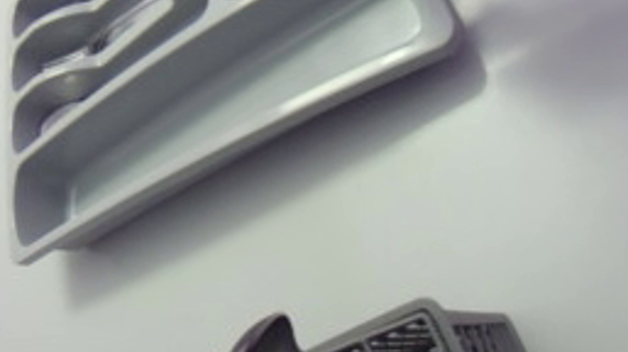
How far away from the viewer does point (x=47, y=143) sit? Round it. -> 0.39 m.
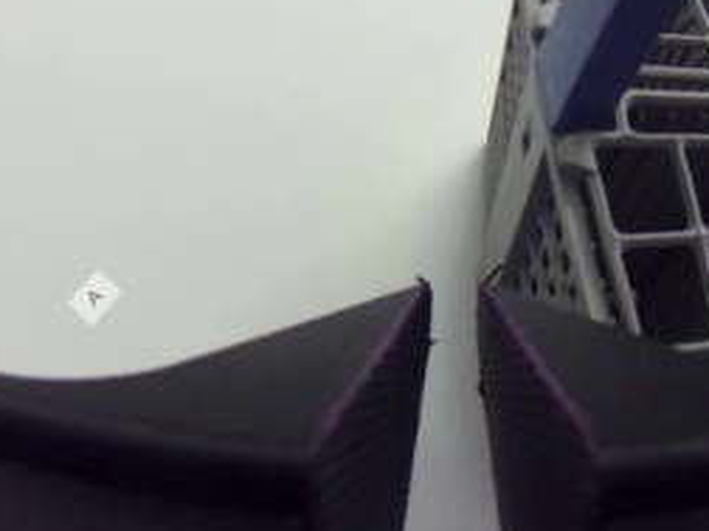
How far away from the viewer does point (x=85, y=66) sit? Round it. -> 0.27 m.
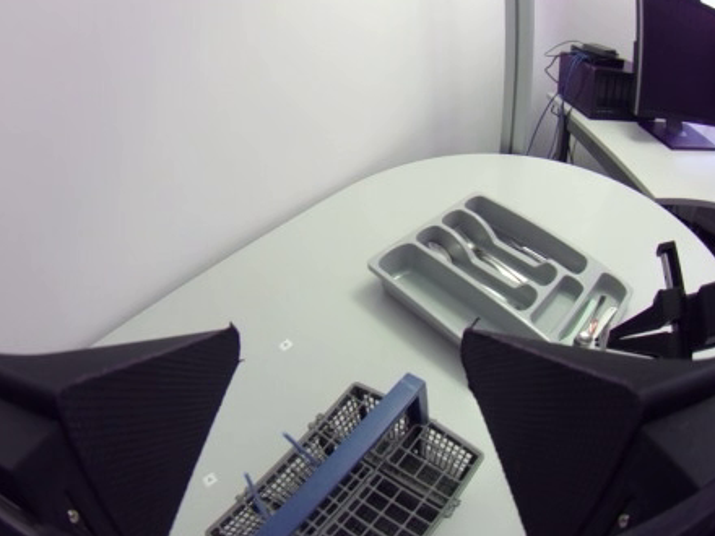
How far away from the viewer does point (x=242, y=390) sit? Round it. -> 0.49 m.
